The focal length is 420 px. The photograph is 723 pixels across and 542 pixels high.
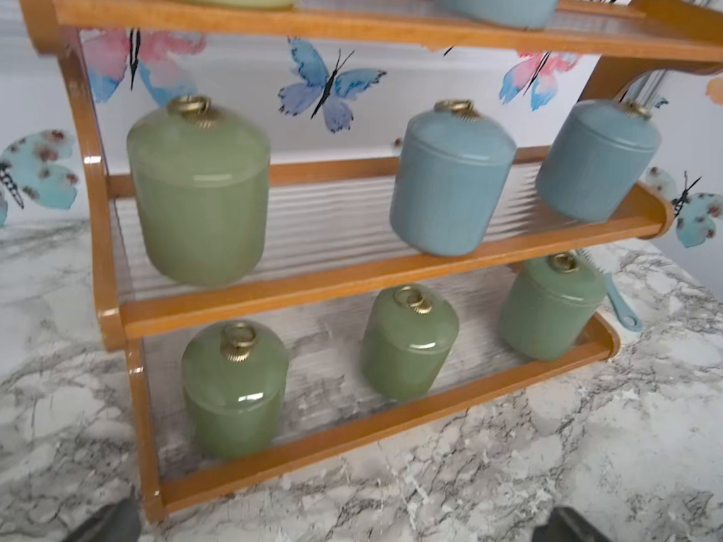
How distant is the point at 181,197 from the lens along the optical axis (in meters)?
0.207

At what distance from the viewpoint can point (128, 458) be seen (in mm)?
316

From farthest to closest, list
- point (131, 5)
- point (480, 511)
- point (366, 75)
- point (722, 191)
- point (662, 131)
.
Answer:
point (662, 131), point (722, 191), point (366, 75), point (480, 511), point (131, 5)

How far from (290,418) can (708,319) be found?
0.591 m

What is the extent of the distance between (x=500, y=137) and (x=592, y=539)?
0.795 ft

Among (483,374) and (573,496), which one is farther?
(483,374)

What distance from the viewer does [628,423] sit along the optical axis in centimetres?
45.4

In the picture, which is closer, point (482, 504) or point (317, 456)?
point (317, 456)

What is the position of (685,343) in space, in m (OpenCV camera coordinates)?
(0.406, 0.086, 0.563)

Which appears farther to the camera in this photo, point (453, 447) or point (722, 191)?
point (722, 191)

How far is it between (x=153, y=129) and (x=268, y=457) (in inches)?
9.20

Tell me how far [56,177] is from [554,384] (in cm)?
58.5

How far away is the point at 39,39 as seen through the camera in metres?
0.158

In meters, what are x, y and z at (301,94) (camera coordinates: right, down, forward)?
(-0.074, -0.201, 0.518)

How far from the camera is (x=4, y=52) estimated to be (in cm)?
36.9

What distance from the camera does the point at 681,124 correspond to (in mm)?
740

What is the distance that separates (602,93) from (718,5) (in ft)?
1.553

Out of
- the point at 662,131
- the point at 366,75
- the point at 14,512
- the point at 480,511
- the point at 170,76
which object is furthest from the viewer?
the point at 662,131

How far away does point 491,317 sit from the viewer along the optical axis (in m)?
0.503

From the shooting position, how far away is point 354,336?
447 millimetres

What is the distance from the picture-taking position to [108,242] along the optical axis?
0.766 feet

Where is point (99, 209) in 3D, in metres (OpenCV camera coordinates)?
(-0.159, -0.035, 0.246)

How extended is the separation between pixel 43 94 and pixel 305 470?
16.49 inches
